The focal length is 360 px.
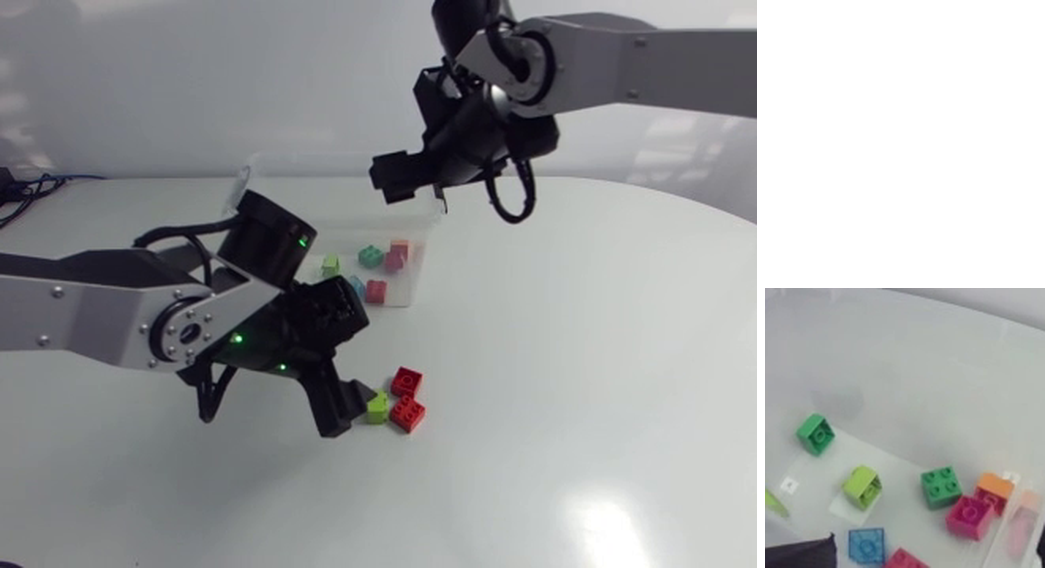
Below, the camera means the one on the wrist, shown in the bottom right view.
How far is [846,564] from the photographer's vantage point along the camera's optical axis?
5.38 inches

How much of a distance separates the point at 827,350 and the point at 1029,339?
0.608 ft

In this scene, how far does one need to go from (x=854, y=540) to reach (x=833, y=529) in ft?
0.13

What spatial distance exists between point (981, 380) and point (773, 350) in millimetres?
192

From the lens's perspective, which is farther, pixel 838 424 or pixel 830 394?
pixel 838 424

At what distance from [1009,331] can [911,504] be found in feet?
0.63

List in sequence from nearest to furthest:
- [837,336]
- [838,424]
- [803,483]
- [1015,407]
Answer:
[1015,407]
[837,336]
[803,483]
[838,424]

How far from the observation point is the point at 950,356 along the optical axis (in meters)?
0.26

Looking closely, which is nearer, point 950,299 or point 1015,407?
point 1015,407

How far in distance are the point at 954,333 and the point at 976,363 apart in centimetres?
2.7

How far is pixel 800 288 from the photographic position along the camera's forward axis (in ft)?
0.95

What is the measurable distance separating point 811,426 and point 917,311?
0.18 m

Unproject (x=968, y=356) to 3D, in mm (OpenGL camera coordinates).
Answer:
(45, 52, -254)

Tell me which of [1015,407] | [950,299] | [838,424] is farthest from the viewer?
[950,299]

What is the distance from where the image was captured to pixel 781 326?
0.31 meters

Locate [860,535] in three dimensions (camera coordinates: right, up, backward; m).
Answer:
(-0.040, -0.093, -0.303)

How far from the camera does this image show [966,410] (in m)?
0.29

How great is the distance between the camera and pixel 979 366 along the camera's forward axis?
25.4cm

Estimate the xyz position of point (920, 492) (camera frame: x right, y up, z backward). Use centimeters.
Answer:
(1.5, -6.4, -35.2)

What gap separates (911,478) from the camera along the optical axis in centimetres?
36.3

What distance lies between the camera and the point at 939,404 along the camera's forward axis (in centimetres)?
30.1

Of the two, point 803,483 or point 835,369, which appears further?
point 803,483

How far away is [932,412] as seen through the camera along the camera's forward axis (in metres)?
0.31
